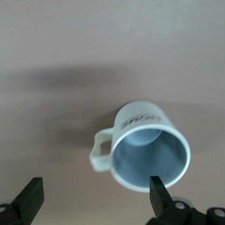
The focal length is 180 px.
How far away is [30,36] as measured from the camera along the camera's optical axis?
242 mm

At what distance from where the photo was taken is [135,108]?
242 millimetres

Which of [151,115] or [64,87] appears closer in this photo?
[151,115]

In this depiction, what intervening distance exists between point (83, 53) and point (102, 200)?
10.37 inches

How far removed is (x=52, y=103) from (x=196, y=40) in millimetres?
220

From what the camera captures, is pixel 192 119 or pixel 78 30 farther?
pixel 192 119

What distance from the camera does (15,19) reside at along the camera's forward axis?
234 millimetres

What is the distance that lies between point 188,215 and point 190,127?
204mm

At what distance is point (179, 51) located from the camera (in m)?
0.244

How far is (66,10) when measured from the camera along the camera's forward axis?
0.752 feet

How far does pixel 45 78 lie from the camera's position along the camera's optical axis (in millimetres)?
261

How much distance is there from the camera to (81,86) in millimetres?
264

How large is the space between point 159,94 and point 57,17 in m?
0.174

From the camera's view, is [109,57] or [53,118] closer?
[109,57]

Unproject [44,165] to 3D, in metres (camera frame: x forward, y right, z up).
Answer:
(0.315, -0.120, -0.093)

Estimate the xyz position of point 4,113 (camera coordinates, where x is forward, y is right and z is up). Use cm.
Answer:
(28.2, -17.1, -0.1)

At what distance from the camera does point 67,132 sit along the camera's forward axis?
29.1 centimetres
